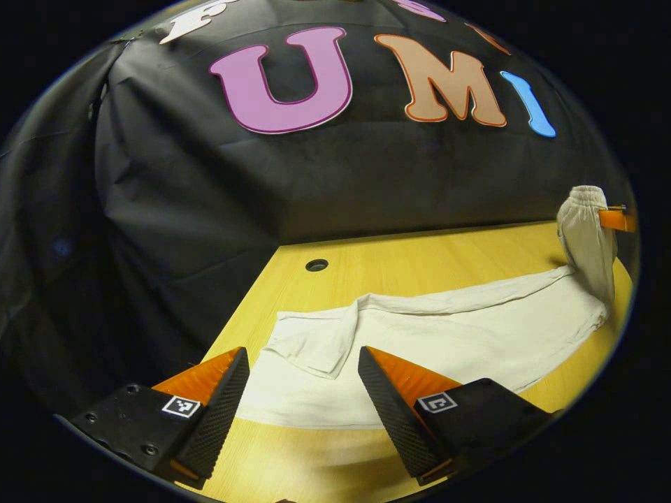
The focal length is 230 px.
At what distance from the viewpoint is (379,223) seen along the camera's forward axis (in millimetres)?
558

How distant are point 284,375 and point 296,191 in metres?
0.433

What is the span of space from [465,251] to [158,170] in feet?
2.655

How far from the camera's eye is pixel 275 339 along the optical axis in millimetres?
302

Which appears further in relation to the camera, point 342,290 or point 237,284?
point 237,284

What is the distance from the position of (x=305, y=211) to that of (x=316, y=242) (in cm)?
11.7

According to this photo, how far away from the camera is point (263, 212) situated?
53.9 centimetres

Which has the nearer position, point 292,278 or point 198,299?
point 292,278

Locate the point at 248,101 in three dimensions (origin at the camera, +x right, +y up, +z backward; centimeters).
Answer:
(-17.4, 37.7, -35.9)

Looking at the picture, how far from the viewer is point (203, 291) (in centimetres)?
64.8

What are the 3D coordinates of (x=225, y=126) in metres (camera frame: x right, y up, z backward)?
(-0.240, 0.334, -0.394)

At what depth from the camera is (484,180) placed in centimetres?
45.5

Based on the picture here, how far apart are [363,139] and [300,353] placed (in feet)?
1.522

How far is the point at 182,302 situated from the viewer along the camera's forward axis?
0.662 m

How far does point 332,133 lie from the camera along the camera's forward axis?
41.6 centimetres

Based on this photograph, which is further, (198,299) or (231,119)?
(198,299)

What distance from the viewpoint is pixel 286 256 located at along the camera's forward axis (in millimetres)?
597

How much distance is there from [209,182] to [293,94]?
1.042 feet

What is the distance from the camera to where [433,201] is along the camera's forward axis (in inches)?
19.92

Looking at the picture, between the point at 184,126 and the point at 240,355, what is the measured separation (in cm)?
58.7

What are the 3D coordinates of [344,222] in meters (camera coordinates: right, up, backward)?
(0.023, 0.083, -0.559)
